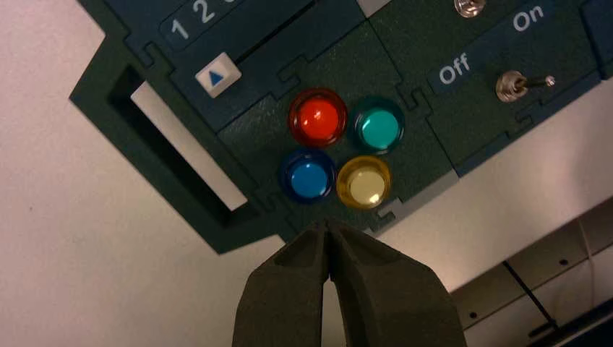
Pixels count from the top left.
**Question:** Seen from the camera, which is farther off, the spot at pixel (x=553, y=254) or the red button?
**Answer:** spot at pixel (x=553, y=254)

